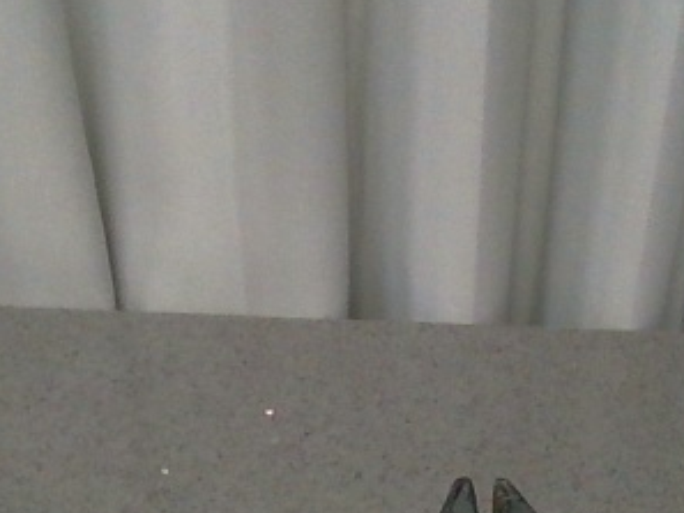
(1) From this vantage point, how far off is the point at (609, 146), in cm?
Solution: I'd say 62 cm.
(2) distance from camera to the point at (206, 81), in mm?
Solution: Somewhere near 594 mm.
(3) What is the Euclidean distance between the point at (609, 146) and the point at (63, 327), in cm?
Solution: They're about 41 cm apart.
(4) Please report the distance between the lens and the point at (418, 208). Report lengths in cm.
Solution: Estimated at 65 cm.
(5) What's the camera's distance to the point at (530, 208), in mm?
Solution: About 672 mm.
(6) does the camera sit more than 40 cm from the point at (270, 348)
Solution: Yes.
